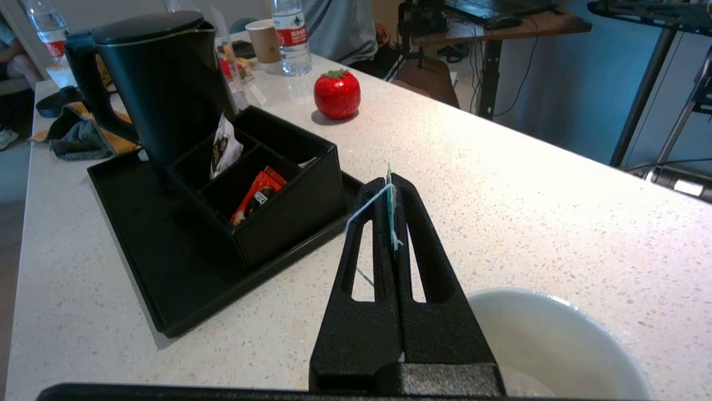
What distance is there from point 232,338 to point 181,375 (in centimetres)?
4.4

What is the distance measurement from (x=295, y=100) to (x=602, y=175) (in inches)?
20.03

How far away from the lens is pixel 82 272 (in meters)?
0.376

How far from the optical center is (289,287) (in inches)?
13.02

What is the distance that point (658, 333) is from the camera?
10.12 inches

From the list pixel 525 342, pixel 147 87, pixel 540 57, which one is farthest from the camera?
pixel 540 57

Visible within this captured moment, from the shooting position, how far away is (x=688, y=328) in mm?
258

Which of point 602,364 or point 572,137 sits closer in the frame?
point 602,364

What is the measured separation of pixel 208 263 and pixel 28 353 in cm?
15.8

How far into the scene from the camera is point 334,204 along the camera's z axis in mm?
369

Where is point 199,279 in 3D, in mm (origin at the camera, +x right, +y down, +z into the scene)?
(-153, 75, 345)

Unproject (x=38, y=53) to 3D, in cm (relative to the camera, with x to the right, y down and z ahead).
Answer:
(-168.3, -78.2, 186.9)

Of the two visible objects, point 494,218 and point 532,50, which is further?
point 532,50

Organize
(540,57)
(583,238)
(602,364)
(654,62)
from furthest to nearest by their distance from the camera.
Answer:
(540,57) > (654,62) > (583,238) > (602,364)

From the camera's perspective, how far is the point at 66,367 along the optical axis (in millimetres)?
291

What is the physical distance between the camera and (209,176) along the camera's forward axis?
1.438ft

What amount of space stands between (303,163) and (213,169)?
0.338 ft

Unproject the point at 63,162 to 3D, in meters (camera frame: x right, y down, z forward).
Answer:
(-0.481, -0.066, 0.579)

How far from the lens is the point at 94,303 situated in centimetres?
34.1

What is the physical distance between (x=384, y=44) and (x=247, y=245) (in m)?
1.288

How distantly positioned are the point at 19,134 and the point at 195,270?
3.717 metres

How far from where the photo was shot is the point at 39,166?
1.899 ft

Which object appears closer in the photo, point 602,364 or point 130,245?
point 602,364
